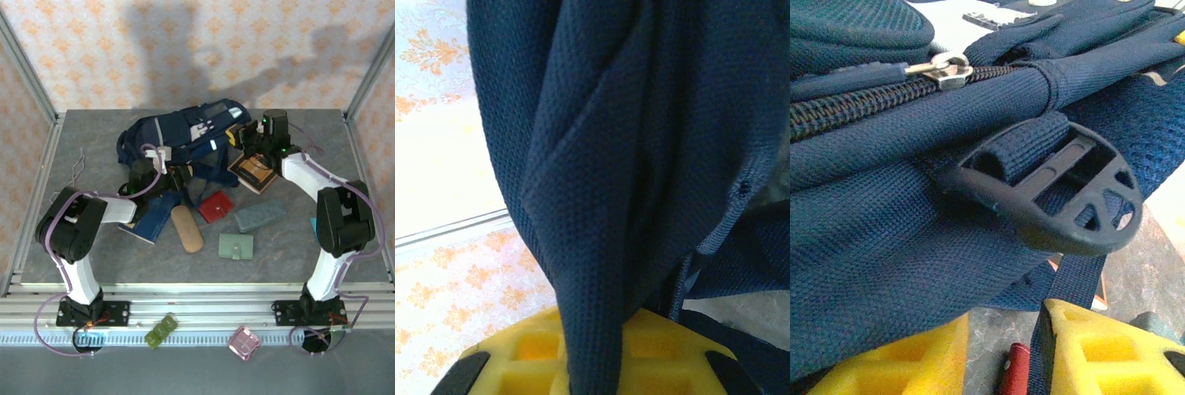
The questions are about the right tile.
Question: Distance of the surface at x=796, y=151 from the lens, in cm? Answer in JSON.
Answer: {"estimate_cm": 5.6}

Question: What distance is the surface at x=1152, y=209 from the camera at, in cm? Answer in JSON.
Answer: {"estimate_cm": 67.9}

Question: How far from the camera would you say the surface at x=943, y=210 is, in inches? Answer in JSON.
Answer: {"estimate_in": 2.9}

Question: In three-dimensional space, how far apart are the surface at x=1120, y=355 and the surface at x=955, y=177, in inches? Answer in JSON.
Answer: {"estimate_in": 2.0}

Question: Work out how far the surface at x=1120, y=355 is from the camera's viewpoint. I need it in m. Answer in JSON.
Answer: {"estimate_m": 0.068}

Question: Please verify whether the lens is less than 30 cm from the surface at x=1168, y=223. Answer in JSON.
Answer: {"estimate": false}

